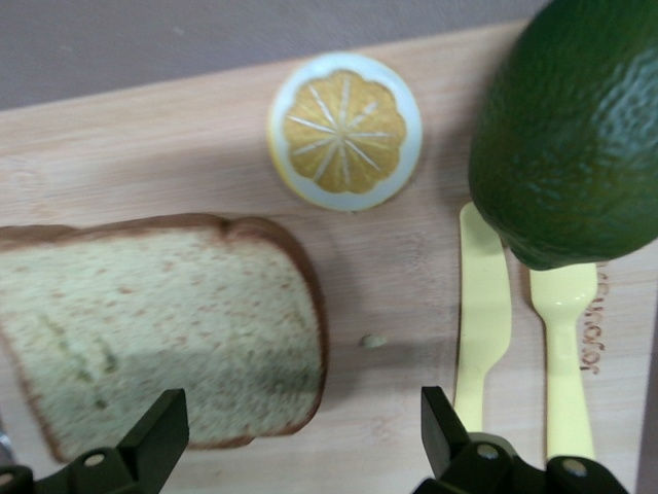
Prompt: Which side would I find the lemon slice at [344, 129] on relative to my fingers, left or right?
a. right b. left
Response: a

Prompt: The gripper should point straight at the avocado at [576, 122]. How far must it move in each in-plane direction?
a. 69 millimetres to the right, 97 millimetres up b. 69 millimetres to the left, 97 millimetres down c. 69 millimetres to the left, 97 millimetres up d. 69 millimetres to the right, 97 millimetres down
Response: a

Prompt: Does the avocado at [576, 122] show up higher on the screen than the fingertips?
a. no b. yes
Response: b

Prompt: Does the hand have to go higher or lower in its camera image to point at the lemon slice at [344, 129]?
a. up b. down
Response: a

